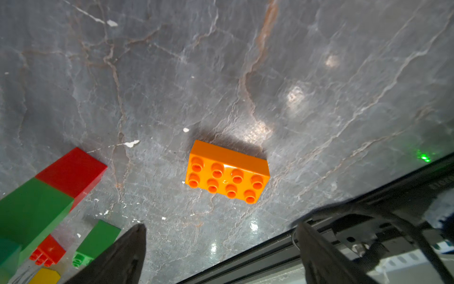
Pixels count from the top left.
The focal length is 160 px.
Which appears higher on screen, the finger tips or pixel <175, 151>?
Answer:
pixel <175, 151>
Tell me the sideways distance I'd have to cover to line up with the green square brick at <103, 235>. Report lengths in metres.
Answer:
left by 0.158
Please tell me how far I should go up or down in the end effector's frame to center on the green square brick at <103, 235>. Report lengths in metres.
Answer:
down by 0.108
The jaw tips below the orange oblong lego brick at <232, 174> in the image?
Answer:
yes
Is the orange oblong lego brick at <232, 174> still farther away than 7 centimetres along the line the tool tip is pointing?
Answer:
no
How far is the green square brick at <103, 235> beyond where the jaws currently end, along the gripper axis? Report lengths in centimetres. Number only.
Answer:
7.2
